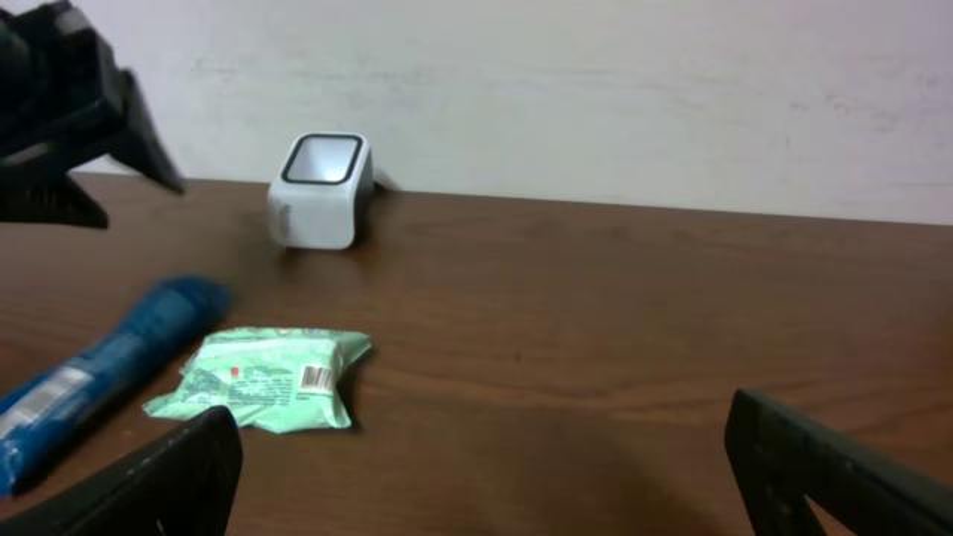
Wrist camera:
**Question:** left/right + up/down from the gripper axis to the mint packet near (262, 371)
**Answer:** Left by 0.132 metres and down by 0.113 metres

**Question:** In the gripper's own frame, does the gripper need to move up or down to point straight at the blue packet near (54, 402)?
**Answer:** Down

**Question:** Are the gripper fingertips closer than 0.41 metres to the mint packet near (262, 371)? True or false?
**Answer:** True

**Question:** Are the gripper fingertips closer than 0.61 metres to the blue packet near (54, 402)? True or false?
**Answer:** True

